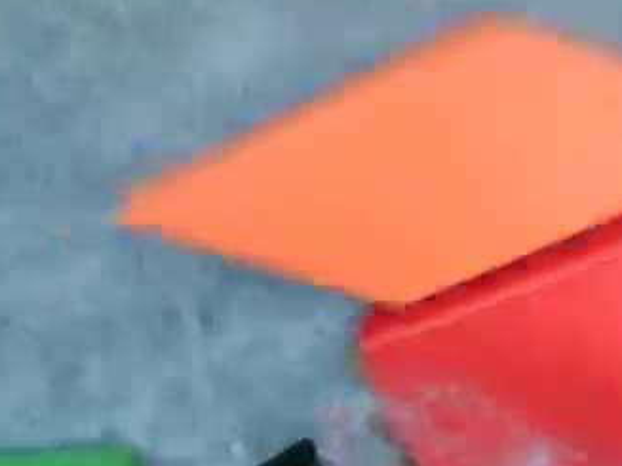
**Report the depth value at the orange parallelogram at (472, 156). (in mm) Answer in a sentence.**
From the viewpoint of this photo, the orange parallelogram at (472, 156) is 88 mm away.

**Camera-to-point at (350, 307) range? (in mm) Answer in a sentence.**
The distance between the camera and the point at (350, 307) comes out to 106 mm.

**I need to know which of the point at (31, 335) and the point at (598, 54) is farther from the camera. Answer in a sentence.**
For the point at (31, 335) versus the point at (598, 54), the deeper object is the point at (31, 335).

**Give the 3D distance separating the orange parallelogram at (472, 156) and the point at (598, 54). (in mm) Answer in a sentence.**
A straight line from the orange parallelogram at (472, 156) to the point at (598, 54) would be 15 mm long.

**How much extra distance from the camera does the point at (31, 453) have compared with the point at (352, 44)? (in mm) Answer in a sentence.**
Seen from the camera, the point at (31, 453) lies further off than the point at (352, 44) by about 22 mm.

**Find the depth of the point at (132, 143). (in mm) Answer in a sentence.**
The range from the camera to the point at (132, 143) is 99 mm.

